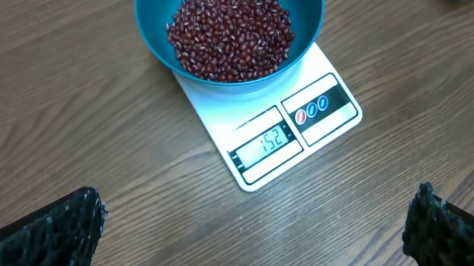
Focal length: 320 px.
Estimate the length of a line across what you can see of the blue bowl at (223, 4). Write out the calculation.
Physical span ~ 16.7 cm
Edge pixels: (135, 4), (324, 4)
Apparent span = 324 - 135 = 189 px
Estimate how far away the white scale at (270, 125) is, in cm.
34.8
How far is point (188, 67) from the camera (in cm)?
31.5
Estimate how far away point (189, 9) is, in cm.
33.7
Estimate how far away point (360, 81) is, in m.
0.38
